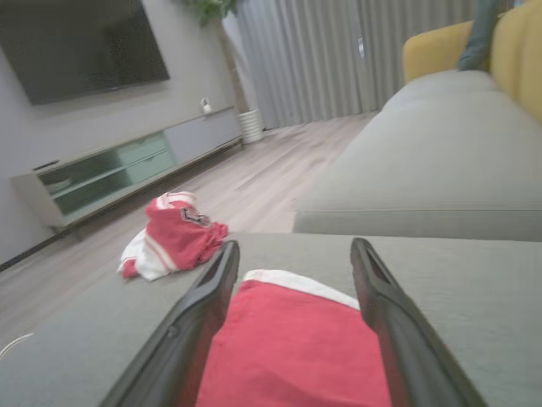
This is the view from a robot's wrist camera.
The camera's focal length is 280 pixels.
The low TV cabinet at (127, 169) nearer to the lens than the spot at (226, 373)?

No.

distance camera the spot at (418, 379)
Tell me briefly.

I'd estimate 5.3cm.

Depth to the garment at (291, 345), please. Tell me briefly.

Somewhere near 18.4cm.

Compared with the spot at (533, 297), is the spot at (442, 198) closer to the camera?

No.

